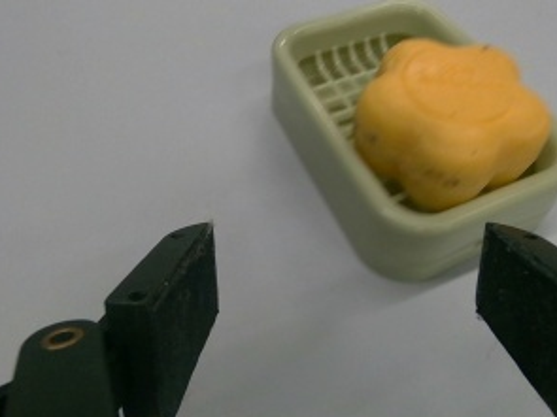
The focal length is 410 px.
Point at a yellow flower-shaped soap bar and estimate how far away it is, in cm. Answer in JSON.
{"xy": [452, 125], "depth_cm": 12.7}
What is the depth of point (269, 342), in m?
0.140
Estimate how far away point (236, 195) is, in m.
0.173
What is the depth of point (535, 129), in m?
0.131
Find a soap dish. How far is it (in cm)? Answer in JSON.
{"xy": [410, 242], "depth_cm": 13.5}
